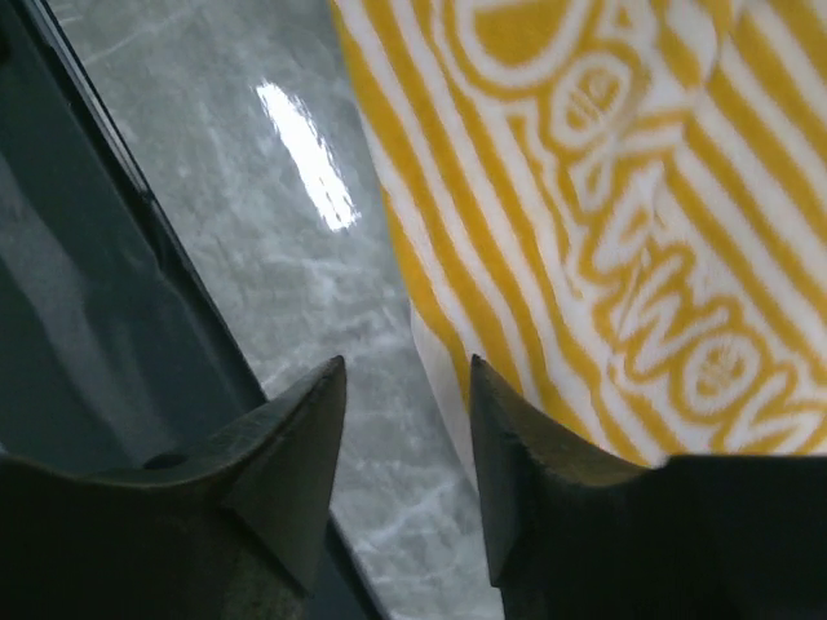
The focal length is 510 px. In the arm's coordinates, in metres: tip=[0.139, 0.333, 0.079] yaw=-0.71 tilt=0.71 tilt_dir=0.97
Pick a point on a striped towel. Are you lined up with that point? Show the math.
Striped towel: pixel (601, 168)
Where the gripper would land if lowered vertically: (427, 324)
Offset right in the image ≈ 0.069 m
Offset up in the image ≈ 0.063 m
Image right, in the arm's axes = (cos(yaw), sin(yaw)) = (cos(-0.71), sin(-0.71)) = (0.758, -0.652)
Image up, in the arm's axes = (-sin(yaw), cos(yaw)) = (0.652, 0.758)
Move = offset right × image right + offset up × image up = 0.069 × (0.758, -0.652) + 0.063 × (0.652, 0.758) = (0.093, 0.003) m
New position = tip + move = (0.139, 0.333) + (0.093, 0.003) = (0.232, 0.336) m
Distance to move = √(0.093² + 0.003²) = 0.093 m
Lined up (within 0.02 m)? 0.093 ≥ 0.02, so no
